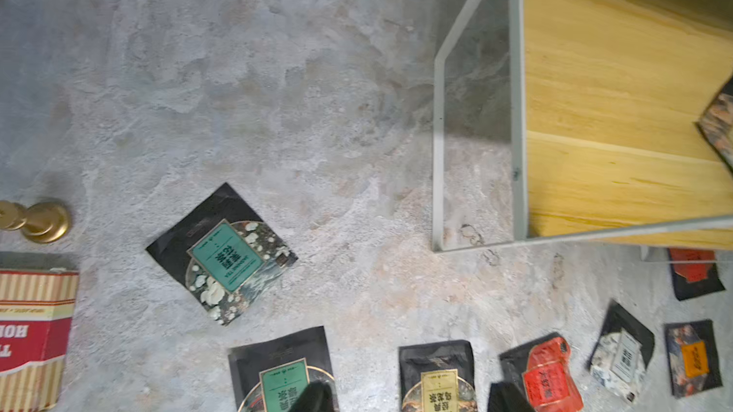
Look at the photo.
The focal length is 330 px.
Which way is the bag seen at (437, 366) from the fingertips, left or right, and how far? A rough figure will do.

3 centimeters to the right

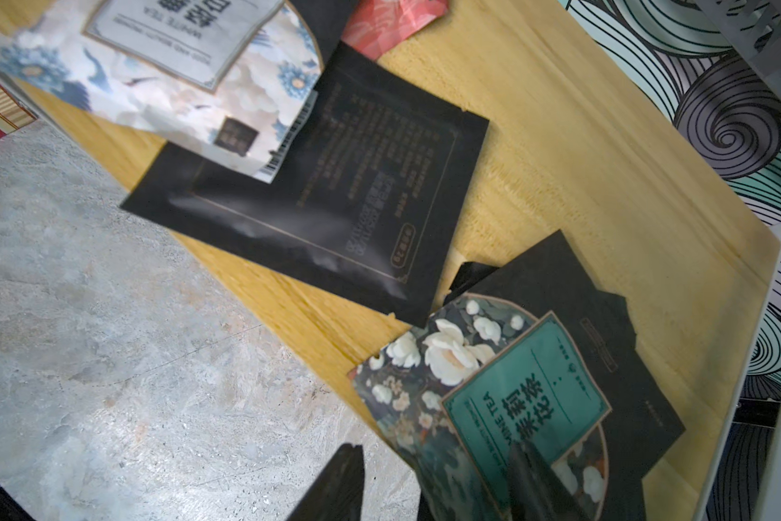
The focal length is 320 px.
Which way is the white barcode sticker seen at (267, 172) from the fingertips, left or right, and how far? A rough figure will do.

5 centimeters to the left

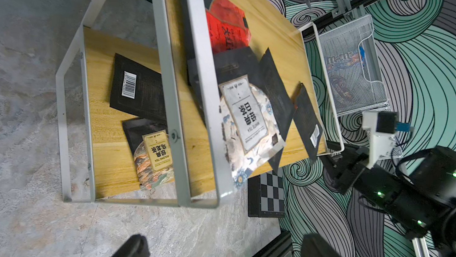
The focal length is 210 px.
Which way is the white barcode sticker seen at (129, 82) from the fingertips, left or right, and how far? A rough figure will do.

13 centimeters to the left

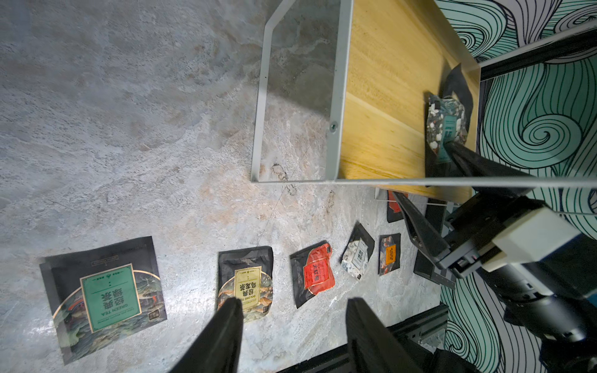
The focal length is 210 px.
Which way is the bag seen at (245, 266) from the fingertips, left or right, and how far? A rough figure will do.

7 centimeters to the left

